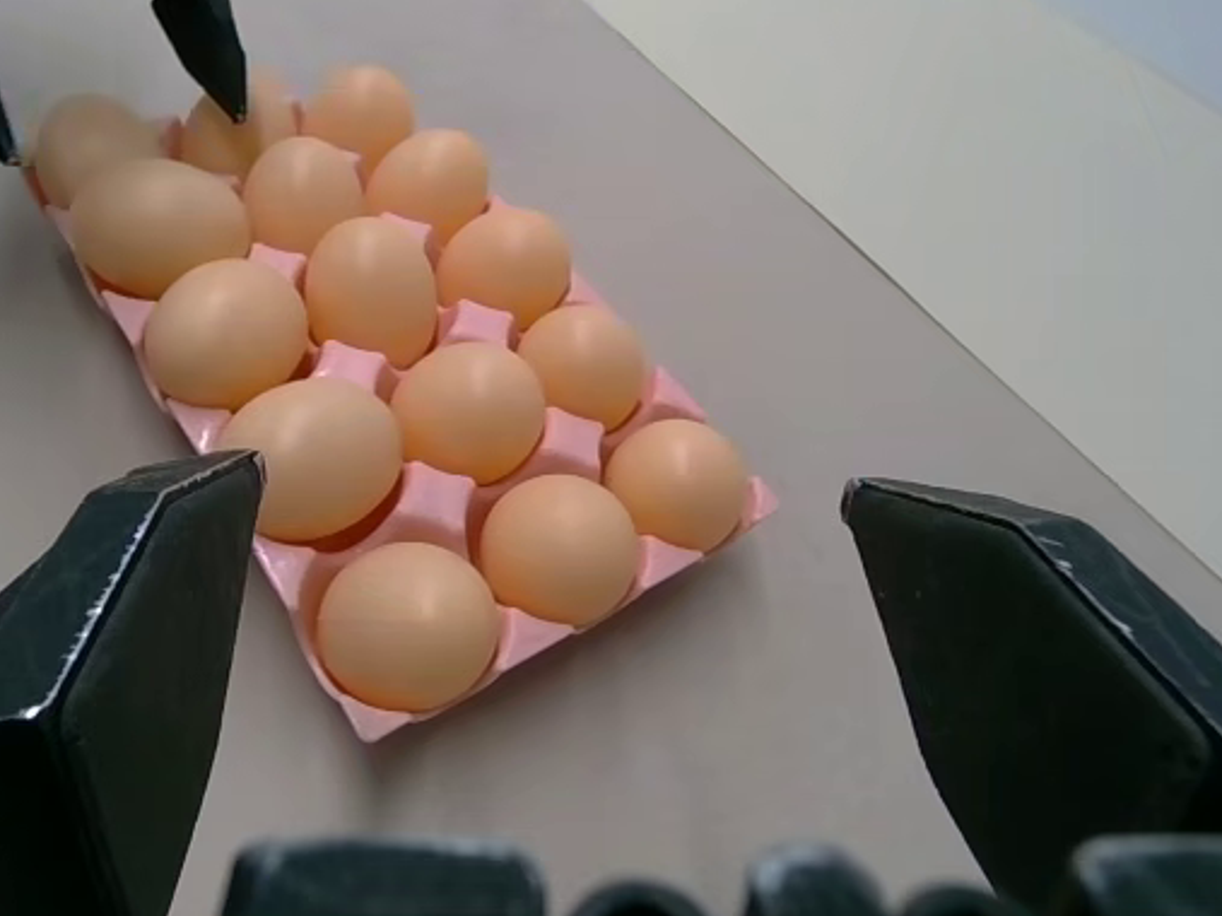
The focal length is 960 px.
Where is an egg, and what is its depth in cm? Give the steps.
Pixel: (408, 627)
Opposite edges: (322, 605), (495, 649)
Size in the image = sqrt((495 - 322)**2 + (649 - 605)**2) = 179 px
Real size ~ 4.1 cm
Distance = focal length * real size / size in the image = 960 * 4.1 / 179 = 22.0 cm
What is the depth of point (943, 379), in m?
0.362
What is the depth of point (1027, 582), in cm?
7.2
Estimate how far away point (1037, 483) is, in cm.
33.1
